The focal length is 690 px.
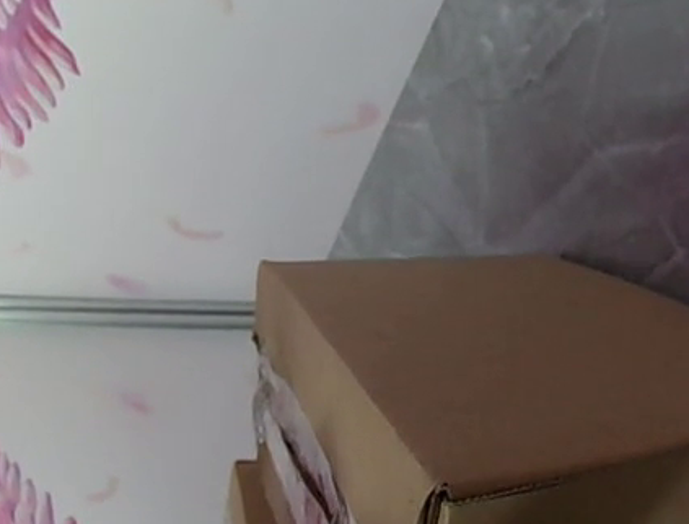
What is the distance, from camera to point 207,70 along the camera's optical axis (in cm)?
60.6

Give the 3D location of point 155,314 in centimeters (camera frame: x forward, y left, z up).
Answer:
(95.7, 27.1, -7.5)

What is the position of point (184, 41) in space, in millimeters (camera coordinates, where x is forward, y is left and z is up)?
(572, 143, 192)

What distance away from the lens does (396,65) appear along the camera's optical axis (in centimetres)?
61.8

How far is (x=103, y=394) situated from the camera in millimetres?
904

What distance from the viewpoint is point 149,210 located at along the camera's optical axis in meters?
0.779

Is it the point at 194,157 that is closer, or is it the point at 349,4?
the point at 349,4

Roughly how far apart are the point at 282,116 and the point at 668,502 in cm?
58.6

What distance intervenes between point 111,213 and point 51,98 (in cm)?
19.7

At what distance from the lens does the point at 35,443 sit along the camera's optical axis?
845 mm

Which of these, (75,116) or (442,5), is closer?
(442,5)

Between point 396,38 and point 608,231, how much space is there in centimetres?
32.6

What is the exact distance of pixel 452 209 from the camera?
528mm

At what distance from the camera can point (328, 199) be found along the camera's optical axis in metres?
0.794

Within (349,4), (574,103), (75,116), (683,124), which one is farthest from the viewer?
(75,116)

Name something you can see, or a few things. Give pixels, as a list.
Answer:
- box (552, 407)

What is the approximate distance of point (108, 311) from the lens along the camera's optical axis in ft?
3.084
